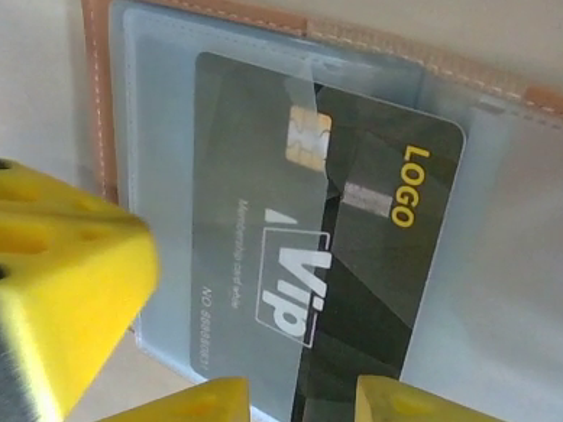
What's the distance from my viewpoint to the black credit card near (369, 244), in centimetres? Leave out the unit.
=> 11.5
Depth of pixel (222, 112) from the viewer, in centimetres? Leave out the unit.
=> 12.6
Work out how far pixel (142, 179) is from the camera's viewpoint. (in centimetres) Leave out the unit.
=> 15.1
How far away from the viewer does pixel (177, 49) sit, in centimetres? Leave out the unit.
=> 12.7
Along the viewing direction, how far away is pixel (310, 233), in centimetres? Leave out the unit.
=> 12.3
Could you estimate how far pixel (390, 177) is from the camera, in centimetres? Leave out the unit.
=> 10.7
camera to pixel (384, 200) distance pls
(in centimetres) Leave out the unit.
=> 10.9
